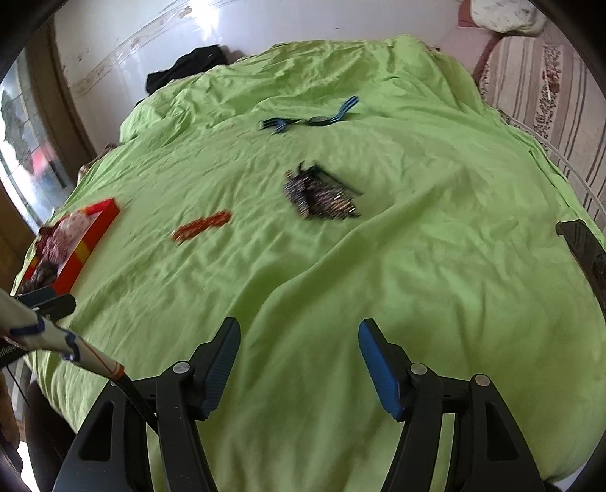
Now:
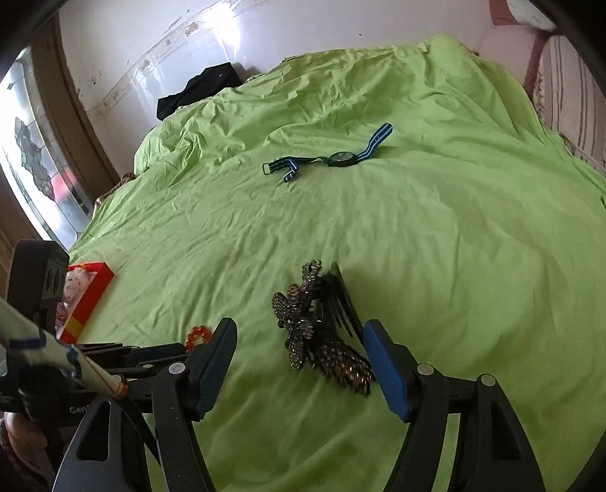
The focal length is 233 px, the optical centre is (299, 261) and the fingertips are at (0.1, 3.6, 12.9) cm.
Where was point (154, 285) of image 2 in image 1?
[174, 199]
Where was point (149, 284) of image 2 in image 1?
[168, 200]
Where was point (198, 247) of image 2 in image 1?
[213, 171]
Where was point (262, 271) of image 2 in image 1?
[271, 177]
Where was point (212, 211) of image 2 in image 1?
[218, 152]
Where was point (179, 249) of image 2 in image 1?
[194, 176]
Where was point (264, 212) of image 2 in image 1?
[264, 149]
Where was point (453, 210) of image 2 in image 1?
[401, 145]
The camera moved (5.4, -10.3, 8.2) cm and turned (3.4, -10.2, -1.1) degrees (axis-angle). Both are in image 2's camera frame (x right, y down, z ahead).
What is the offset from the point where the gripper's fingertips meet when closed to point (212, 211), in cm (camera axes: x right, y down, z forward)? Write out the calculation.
In image 1: (218, 152)
Lens distortion: too large to triangulate
Depth ≈ 32.6 cm
Right of the camera ≈ -12.9 cm
Down from the camera ≈ -7.4 cm
From the fingertips = (right, down, depth) - fingertips = (-12.9, -7.4, 32.6) - (0.1, 3.6, 12.9) = (-13.0, -11.0, 19.7) cm
Would closing now pinch that exact spot? no
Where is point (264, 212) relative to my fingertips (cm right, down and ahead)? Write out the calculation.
In image 1: (264, 149)
Lens distortion: too large to triangulate
Depth ≈ 28.2 cm
Right of the camera = (x - centre x) * depth / focal length = (264 - 299) * 28.2 / 233 = -4.2 cm
Down from the camera = (y - centre y) * depth / focal length = (212 - 261) * 28.2 / 233 = -5.9 cm
From the fingertips = (right, down, depth) - fingertips = (-4.2, -5.9, 28.2) - (0.1, 3.6, 12.9) = (-4.3, -9.5, 15.3) cm
Would closing now pinch that exact spot? no
